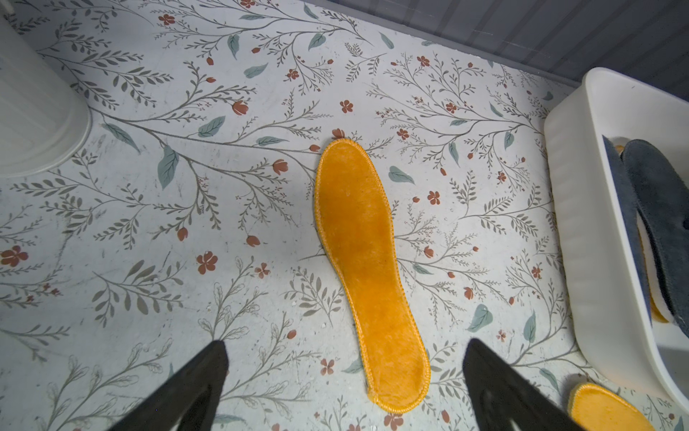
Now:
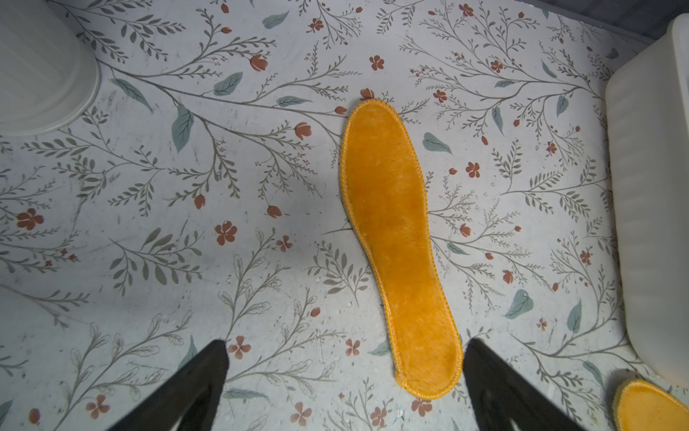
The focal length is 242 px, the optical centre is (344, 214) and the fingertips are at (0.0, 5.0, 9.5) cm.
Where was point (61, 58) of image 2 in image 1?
[56, 107]
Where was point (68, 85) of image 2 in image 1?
[62, 131]
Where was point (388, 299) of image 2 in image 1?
[359, 318]
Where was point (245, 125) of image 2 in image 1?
[227, 163]
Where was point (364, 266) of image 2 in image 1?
[337, 288]
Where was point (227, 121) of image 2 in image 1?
[210, 160]
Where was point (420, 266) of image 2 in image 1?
[387, 286]
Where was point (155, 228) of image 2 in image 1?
[138, 260]
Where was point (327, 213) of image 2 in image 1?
[303, 241]
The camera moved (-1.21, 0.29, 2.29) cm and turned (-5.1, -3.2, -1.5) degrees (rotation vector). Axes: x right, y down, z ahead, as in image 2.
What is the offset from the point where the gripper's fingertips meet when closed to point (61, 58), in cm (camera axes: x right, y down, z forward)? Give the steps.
Same point in image 1: (56, 107)
Lens distortion: small
Corrected for the turn = (56, 107) rotated by (5.1, 3.2, 1.5) degrees = (78, 81)
Disparity in y = 81 − 58 = 23 px
Pixels from centre = 81 − 214 = -133 px
Depth = (focal length × move down − pixels from centre × move ahead) ÷ disparity = (242 × 0.29 − (-133) × 2.29) ÷ 23 = (70.18 − (-304.57)) ÷ 23 = 374.75 ÷ 23 = 16.3 cm
Right of the camera ≈ -19.1 cm
Down from the camera ≈ -9.9 cm
Offset = (right, down, depth) − fingertips = (-19.1, -9.9, 16.3) − (0.0, 5.0, 9.5) = (-19.1, -14.9, 6.8) cm
Is that point where the fingertips would close? no
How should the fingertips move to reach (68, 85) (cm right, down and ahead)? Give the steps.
Same point in image 1: (62, 131)
Lens distortion: small, but non-square pixels can throw off triangulation
Depth by eye ≈ 17.4 cm
Right of the camera ≈ -19.9 cm
Down from the camera ≈ -8.7 cm
Offset = (right, down, depth) − fingertips = (-19.9, -8.7, 17.4) − (0.0, 5.0, 9.5) = (-19.9, -13.7, 7.9) cm
Is that point where the fingertips would close? no
